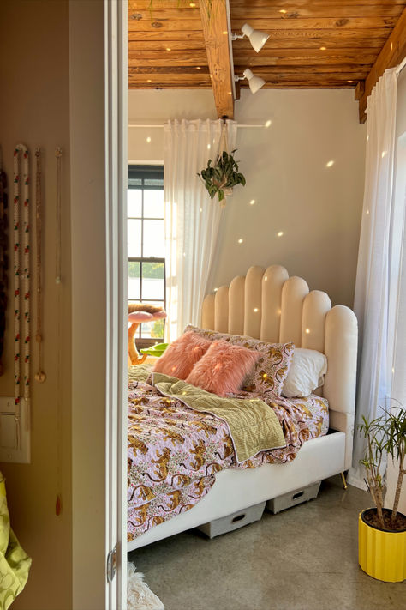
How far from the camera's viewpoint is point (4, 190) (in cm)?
106

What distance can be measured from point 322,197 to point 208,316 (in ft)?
4.42

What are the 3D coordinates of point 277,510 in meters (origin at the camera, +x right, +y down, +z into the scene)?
(0.43, 1.19, 3.15)

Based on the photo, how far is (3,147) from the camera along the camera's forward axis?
1.05 meters

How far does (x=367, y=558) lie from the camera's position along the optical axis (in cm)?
252

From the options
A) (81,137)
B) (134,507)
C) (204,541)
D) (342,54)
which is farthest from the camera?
(342,54)

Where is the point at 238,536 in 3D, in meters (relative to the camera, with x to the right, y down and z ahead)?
(0.19, 1.22, 2.88)

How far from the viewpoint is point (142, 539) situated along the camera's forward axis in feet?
8.02

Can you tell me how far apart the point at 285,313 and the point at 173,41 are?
2012mm

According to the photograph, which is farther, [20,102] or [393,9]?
[393,9]

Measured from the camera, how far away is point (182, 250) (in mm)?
4512

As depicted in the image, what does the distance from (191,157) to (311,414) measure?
2.35 metres

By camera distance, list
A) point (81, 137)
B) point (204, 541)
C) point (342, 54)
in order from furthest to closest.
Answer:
point (342, 54) > point (204, 541) > point (81, 137)

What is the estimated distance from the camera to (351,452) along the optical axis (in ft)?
11.6

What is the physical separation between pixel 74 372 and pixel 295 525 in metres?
2.41

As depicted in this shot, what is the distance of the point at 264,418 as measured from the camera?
3012 millimetres

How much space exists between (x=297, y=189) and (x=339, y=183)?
339 mm

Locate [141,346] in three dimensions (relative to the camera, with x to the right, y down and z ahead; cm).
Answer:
(-55, 37, 491)

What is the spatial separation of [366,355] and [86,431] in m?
2.99

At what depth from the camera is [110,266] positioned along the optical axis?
101 cm

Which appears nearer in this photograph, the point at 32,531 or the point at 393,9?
the point at 32,531

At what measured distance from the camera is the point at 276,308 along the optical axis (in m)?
4.03

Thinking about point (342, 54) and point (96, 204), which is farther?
point (342, 54)
